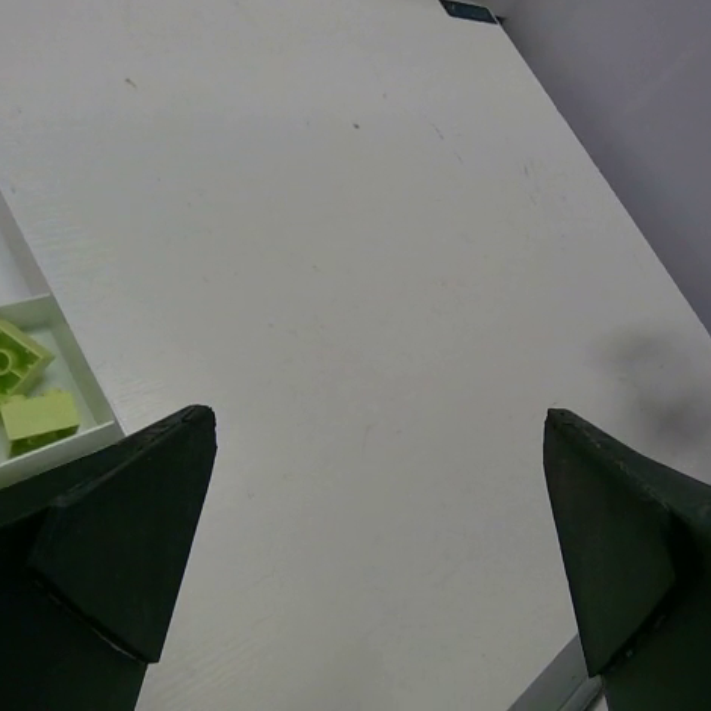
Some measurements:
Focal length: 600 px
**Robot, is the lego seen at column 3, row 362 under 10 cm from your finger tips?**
no

